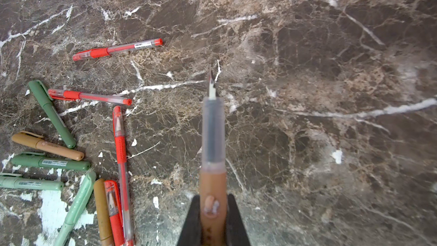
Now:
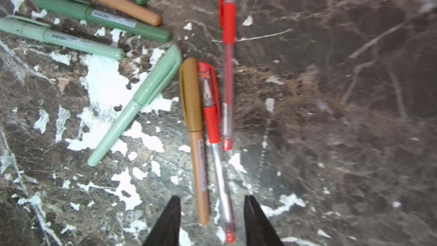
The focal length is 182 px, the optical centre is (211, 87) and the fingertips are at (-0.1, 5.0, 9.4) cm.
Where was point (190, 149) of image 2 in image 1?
out of view
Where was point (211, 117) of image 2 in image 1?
[115, 223]
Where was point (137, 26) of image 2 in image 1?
[67, 164]
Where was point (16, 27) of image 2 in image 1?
out of view
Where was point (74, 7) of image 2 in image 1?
[33, 160]
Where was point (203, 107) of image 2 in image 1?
[109, 217]
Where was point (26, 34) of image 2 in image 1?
[4, 186]
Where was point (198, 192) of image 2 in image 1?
out of view
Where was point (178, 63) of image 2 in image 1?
[91, 186]
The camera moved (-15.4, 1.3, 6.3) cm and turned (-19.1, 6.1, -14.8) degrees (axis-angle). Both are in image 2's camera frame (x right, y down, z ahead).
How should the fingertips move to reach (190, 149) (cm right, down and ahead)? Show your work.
Match in image 1: out of view, so can't triangulate
Estimated depth ≈ 16.0 cm
Right of the camera ≈ -1.8 cm
Down from the camera ≈ 5.1 cm
Offset = (right, down, depth) − fingertips = (-1.8, 5.1, 16.0) − (-0.1, 5.0, 9.4) = (-1.7, 0.1, 6.6) cm
Would the fingertips close on that exact spot? no
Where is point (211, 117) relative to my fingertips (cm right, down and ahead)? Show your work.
Match in image 1: (115, 223)
Lens distortion: small
Without the rotation = (115, 223) rotated by (19.1, -6.1, 14.8) degrees = (83, 124)
Shift in x = 83 − 211 = -128 px
Pixels from centre = 83 − 211 = -128 px
Depth = (focal length × move right − pixels from centre × move ahead) / shift = (182 × (-15.4) − (-128) × 6.3) / (-128) = (-2802.8 − (-806.4)) / (-128) = -1996.4 / (-128) = 15.6 cm
Right of the camera ≈ 0.0 cm
Down from the camera ≈ 2.4 cm
Offset = (right, down, depth) − fingertips = (0.0, 2.4, 15.6) − (-0.1, 5.0, 9.4) = (0.1, -2.6, 6.2) cm
Would the fingertips close on that exact spot? no
